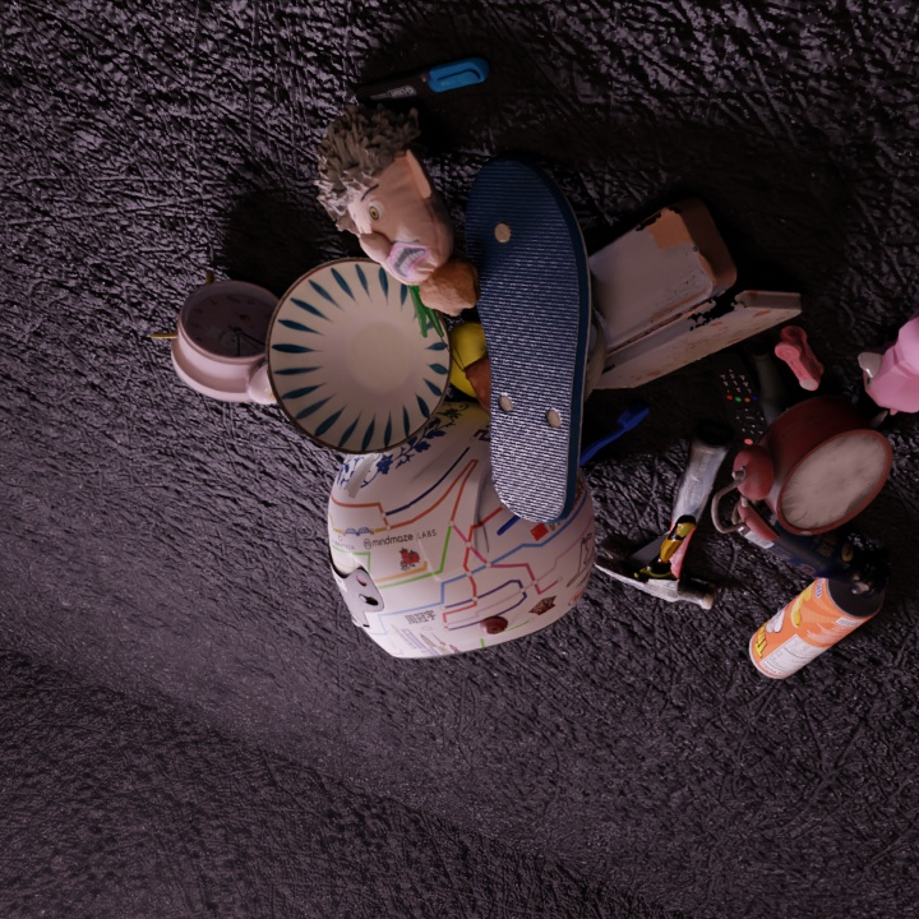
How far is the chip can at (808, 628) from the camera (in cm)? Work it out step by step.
Edges: (761, 674), (881, 588)
Actual span across the view ≈ 15.7 cm
Span in the image = sqrt((881 - 761)^2 + (674 - 588)^2) = 148 px
Focal length ≈ 1170 px
Depth = focal length * actual span / span in the image = 1170 * 15.7 / 148 = 124.1 cm
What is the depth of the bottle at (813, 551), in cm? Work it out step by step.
Edges: (738, 512), (888, 579)
Actual span across the view ≈ 15.7 cm
Span in the image = sqrt((888 - 738)^2 + (579 - 512)^2) = 164 px
Depth = focal length * actual span / span in the image = 1170 * 15.7 / 164 = 112.0 cm
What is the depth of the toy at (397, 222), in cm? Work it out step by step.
Edges: (364, 104), (443, 313)
Actual span across the view ≈ 17.1 cm
Span in the image = sqrt((443 - 364)^2 + (313 - 104)^2) = 223 px
Depth = focal length * actual span / span in the image = 1170 * 17.1 / 223 = 89.7 cm
